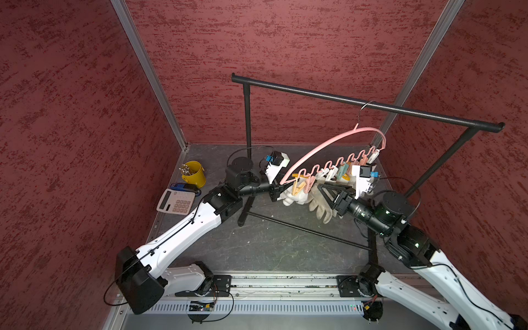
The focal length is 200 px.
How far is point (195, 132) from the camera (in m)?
1.194
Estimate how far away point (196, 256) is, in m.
0.826
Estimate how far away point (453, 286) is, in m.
0.417
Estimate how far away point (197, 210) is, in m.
0.490
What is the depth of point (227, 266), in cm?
80.2
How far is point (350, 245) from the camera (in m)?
0.847
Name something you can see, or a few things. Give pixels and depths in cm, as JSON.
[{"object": "yellow cup", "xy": [193, 173], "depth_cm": 94.8}, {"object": "blue stapler", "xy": [191, 188], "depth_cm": 97.5}]
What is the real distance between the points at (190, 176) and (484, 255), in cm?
112.0
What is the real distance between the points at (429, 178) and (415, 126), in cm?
45.5
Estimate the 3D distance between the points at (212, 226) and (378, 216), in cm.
40.3
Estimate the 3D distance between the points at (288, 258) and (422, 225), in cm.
61.3
